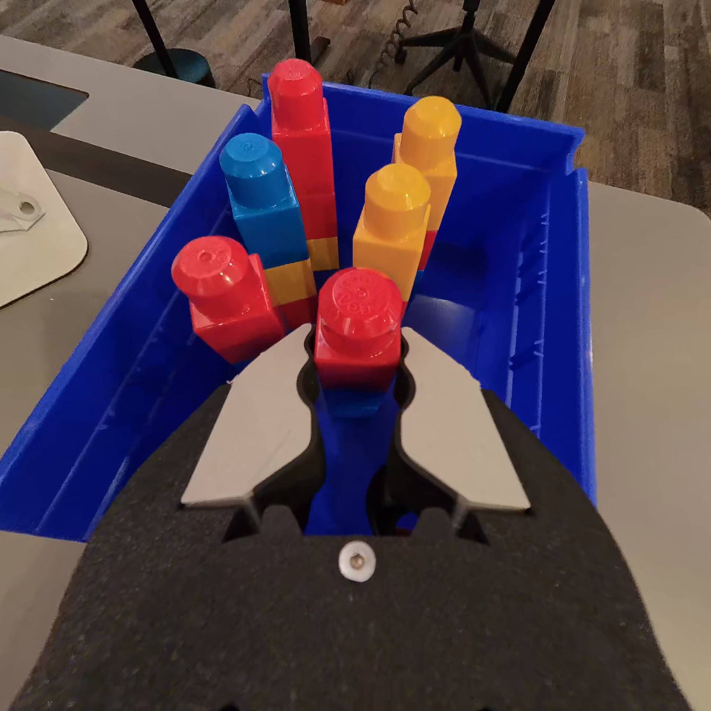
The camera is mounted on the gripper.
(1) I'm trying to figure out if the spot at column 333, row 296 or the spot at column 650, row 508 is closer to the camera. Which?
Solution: spot at column 333, row 296
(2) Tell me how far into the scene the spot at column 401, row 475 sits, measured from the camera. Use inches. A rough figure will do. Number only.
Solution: 3
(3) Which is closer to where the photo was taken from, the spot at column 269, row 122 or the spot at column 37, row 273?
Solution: spot at column 269, row 122
